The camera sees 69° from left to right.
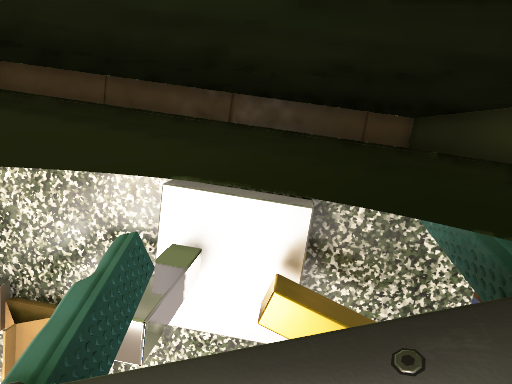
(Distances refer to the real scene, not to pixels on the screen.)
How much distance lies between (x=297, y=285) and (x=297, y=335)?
39 mm

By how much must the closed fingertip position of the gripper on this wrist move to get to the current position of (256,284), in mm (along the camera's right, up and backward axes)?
(-6, -75, -192)

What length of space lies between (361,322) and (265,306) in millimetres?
76

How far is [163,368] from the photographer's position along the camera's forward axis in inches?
2.59

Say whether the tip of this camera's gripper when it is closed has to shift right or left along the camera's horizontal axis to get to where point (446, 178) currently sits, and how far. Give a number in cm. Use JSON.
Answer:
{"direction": "right", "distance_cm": 2.0}

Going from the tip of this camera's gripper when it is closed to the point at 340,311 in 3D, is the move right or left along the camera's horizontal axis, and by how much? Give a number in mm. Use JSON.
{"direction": "right", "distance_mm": 59}

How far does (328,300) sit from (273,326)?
0.052m

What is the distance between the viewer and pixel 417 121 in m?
1.163

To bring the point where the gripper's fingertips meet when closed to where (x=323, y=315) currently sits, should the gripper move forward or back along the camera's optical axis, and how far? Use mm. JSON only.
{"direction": "forward", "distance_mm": 112}

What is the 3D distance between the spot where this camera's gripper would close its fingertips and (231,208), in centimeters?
18.5

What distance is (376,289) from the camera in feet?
1.213

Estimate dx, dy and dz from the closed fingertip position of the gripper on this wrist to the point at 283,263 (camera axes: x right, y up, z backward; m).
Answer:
(0.019, -0.054, -0.187)

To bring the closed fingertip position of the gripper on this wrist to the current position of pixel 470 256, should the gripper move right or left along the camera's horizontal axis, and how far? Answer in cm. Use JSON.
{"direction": "right", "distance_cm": 5.1}

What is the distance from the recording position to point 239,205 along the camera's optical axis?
0.334 metres

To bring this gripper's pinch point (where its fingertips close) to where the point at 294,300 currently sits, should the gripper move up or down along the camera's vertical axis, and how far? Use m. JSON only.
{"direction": "down", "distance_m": 0.066}

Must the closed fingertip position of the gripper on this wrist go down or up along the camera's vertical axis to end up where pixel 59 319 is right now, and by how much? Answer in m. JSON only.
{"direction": "down", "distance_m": 0.027}

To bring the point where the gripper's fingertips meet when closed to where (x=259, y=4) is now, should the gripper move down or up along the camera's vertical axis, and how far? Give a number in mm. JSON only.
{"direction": "up", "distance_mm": 165}

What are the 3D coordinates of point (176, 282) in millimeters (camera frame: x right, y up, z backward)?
(-58, -66, -268)

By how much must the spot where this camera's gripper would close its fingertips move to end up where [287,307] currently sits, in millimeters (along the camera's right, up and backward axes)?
(17, -72, -113)

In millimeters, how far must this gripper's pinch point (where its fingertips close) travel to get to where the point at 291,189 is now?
131
